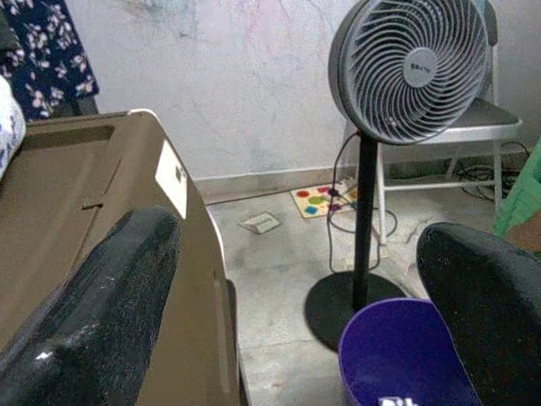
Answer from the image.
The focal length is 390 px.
* **the brown box @ (96, 221) vs point (101, 149) farther:** point (101, 149)
* **viewer distance to point (480, 300) (m):** 0.075
* **depth diff point (253, 306) - point (409, 111) (m):** 0.448
* **d(the brown box @ (96, 221), point (480, 300)) (m):** 0.222
* **closest to lens, point (105, 120) or point (156, 19):** point (105, 120)
* **camera range to point (19, 215) (m):** 0.288
* **spatial distance point (19, 215) to point (101, 149) (m):** 0.105
